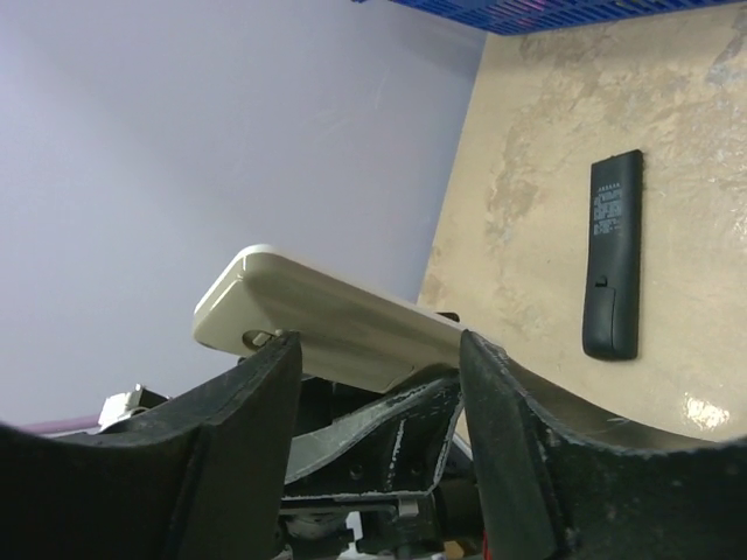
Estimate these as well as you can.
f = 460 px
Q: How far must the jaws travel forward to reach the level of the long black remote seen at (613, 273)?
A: 18 cm
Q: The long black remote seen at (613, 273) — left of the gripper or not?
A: Nope
